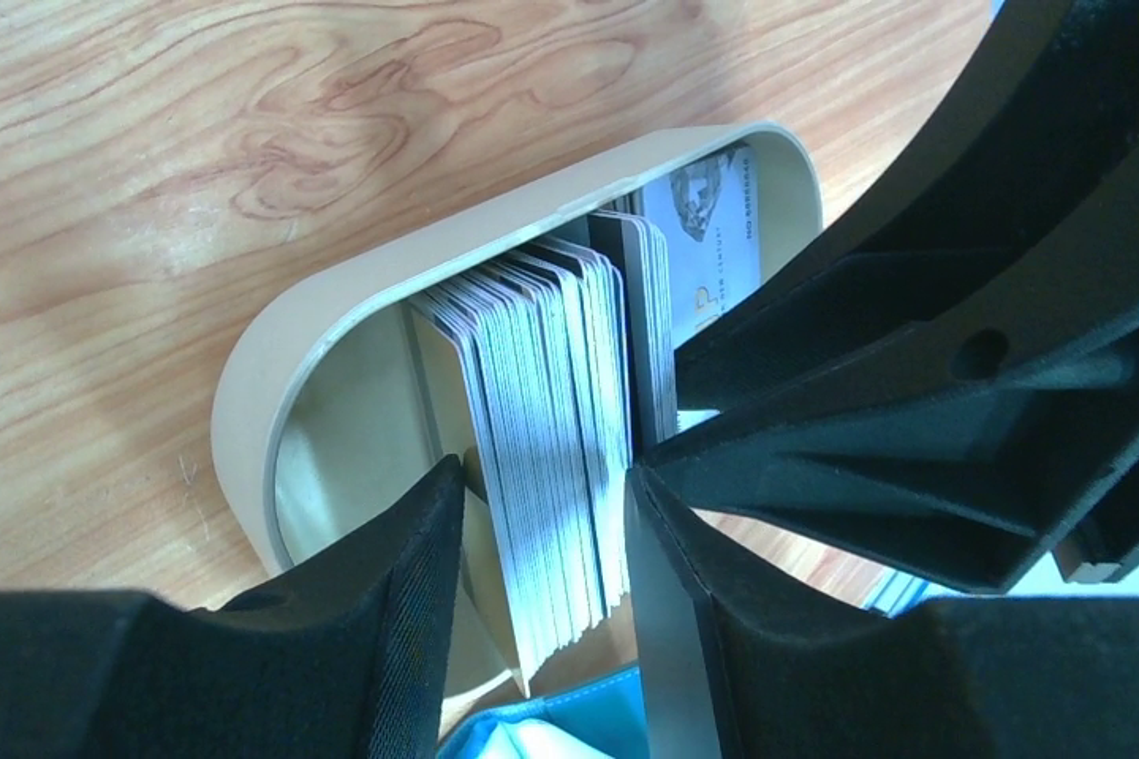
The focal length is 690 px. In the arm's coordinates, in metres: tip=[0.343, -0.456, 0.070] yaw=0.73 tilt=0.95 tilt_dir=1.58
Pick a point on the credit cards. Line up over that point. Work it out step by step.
Credit cards: at (543, 350)
Where the gripper would land: (551, 471)
Error right in the picture ~ -0.006 m
Error up in the picture ~ 0.028 m
Picture right, in the arm's axes = (cos(yaw), sin(yaw)) = (cos(0.73), sin(0.73)) = (0.745, 0.667)
Picture up, in the arm's axes = (-sin(yaw), cos(yaw)) = (-0.667, 0.745)
Move = error right * picture right + error up * picture up = -0.006 * (0.745, 0.667) + 0.028 * (-0.667, 0.745) = (-0.023, 0.017) m
New position = tip + move = (0.343, -0.456) + (-0.023, 0.017) = (0.320, -0.439) m
Length of the move = sqrt((-0.023)**2 + 0.017**2) = 0.029 m
Lined up already (within 0.02 m)? 0.029 >= 0.02, so no
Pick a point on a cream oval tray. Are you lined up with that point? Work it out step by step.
Cream oval tray: at (348, 302)
Where the gripper would land: (551, 471)
Error right in the picture ~ -0.040 m
Error up in the picture ~ 0.037 m
Picture right, in the arm's axes = (cos(yaw), sin(yaw)) = (cos(0.73), sin(0.73)) = (0.745, 0.667)
Picture up, in the arm's axes = (-sin(yaw), cos(yaw)) = (-0.667, 0.745)
Move = error right * picture right + error up * picture up = -0.040 * (0.745, 0.667) + 0.037 * (-0.667, 0.745) = (-0.054, 0.001) m
New position = tip + move = (0.343, -0.456) + (-0.054, 0.001) = (0.289, -0.455) m
Length of the move = sqrt((-0.054)**2 + 0.001**2) = 0.054 m
Lined up (within 0.02 m)? 0.054 >= 0.02, so no
